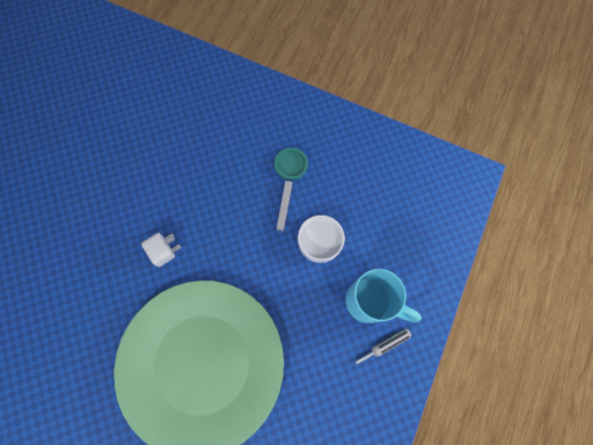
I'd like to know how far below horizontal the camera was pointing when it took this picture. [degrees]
74
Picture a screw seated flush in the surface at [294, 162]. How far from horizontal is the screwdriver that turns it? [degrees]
90
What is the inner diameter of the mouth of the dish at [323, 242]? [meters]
0.07
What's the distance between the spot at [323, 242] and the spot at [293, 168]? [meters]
0.14
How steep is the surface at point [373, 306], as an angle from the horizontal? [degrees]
0
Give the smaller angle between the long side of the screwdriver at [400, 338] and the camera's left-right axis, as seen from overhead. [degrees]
28
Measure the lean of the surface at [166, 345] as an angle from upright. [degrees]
89
